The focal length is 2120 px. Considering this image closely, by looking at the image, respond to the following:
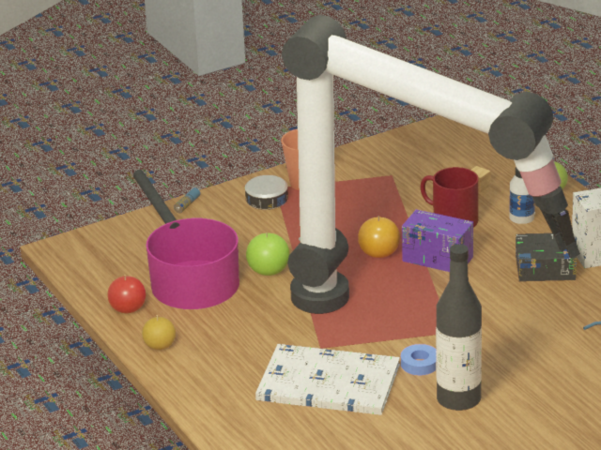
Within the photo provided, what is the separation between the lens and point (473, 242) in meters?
4.06

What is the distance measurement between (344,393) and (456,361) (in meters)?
0.21

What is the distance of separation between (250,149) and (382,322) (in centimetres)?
204.4

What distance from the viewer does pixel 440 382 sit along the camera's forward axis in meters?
3.59

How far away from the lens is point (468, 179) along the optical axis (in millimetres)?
4118

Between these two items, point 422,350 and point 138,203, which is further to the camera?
point 138,203

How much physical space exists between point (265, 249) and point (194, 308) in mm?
173

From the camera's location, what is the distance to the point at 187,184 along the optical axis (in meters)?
5.68

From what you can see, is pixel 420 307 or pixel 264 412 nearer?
pixel 264 412

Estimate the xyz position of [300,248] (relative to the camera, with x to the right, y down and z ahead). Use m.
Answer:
(0.001, 0.043, 3.814)

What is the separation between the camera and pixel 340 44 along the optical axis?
3.60 metres

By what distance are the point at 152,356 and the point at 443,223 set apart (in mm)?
612

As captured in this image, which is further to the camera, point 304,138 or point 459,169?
point 459,169

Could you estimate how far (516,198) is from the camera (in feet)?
13.40

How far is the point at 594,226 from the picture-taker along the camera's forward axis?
12.868ft

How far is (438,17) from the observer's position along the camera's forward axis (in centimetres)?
647.8

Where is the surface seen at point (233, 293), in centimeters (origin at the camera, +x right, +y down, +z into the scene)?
(-12.4, 12.8, 393.3)
